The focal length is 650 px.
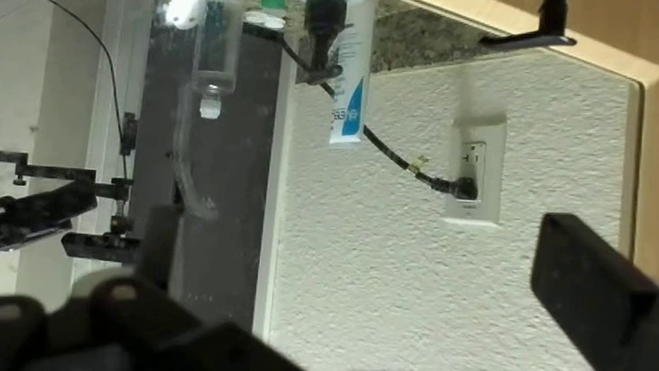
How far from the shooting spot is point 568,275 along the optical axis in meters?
0.154

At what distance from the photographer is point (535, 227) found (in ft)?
2.328

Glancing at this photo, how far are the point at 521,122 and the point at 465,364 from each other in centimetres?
27.2

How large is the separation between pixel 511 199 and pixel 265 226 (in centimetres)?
45.9

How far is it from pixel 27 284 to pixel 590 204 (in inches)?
83.70

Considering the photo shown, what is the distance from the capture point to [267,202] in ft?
3.540

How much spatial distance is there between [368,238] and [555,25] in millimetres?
600

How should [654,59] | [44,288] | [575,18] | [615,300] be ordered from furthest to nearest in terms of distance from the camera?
[44,288] → [654,59] → [575,18] → [615,300]

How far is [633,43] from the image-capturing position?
1.624ft

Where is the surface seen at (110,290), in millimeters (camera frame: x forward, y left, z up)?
(111, 38, -18)

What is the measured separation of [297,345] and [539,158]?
0.454m

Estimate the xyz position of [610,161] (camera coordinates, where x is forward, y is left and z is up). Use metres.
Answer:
(0.660, -0.264, 0.024)

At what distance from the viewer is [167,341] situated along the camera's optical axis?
0.096 meters

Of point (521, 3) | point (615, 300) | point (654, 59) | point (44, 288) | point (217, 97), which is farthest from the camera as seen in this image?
point (44, 288)

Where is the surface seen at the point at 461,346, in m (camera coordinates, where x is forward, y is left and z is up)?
(0.757, -0.143, -0.178)

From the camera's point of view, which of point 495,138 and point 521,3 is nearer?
point 521,3

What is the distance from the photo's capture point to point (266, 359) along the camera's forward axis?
91 millimetres

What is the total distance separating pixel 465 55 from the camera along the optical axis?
0.788 m

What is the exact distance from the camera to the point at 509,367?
713 mm

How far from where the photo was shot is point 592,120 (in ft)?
2.220

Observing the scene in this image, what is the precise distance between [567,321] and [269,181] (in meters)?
0.940

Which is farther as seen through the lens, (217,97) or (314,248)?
(314,248)

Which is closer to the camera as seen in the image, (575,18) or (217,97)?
(575,18)
